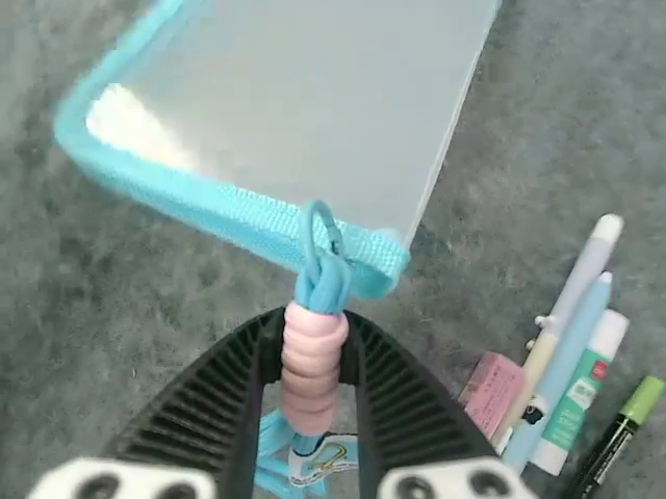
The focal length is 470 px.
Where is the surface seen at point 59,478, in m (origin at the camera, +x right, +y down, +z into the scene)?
(-0.043, 0.034, 0.070)

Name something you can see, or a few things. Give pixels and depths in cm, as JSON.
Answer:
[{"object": "green marker", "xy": [616, 438], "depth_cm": 22.5}, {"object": "glue stick", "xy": [585, 390], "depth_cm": 21.8}, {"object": "pink eraser", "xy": [489, 390], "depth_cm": 21.6}, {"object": "pouch", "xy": [303, 94], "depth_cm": 22.5}]

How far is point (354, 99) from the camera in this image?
0.226 metres

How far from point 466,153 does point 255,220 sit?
138 mm

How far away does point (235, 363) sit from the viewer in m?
0.106

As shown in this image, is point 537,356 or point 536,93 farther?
point 536,93

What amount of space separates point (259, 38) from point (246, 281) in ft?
0.392

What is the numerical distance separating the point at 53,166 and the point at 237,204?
11.8cm

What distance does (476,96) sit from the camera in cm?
25.1

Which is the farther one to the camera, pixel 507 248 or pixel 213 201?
pixel 507 248

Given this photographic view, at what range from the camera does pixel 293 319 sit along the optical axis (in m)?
0.120

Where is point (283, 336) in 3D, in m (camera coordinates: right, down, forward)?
(-0.016, 0.022, 0.121)

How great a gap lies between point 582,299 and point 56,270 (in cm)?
24.6

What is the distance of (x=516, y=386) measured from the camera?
8.62 inches

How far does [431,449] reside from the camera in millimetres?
84

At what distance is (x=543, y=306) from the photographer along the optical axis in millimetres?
240

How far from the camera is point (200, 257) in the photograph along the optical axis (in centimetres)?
22.1

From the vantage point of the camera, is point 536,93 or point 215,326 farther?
point 536,93
